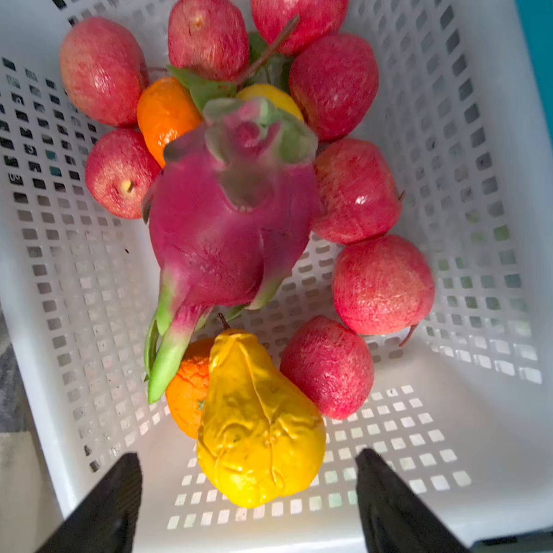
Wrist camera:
Operator: In relation to the white basket seen at (512, 455), is the pink dragon fruit seen at (230, 229) right or left in the image?
Robot: left
Operator: To move toward the pink dragon fruit seen at (230, 229), should the gripper go up or down in the image?
Robot: up
Operator: From the white basket seen at (512, 455) to the yellow pear seen at (254, 420): what is the 3D move in camera-relative left/right, up/down and forward/back? Answer in cm. Positive means right and down and forward.
Robot: [-12.3, -1.5, +0.2]
